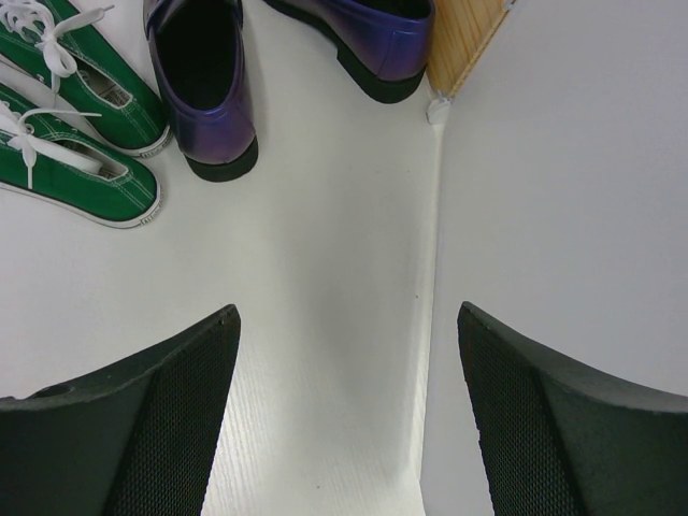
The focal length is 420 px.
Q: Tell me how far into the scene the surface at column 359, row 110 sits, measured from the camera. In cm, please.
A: Somewhere near 46.1 centimetres.
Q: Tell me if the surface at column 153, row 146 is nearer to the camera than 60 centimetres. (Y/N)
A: Y
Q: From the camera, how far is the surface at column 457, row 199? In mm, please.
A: It's 444 millimetres away.
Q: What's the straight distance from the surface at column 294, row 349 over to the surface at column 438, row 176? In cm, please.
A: Just about 23.8 centimetres.
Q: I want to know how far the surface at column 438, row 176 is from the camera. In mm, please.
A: Its depth is about 460 millimetres.
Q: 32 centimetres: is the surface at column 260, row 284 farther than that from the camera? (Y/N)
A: Y
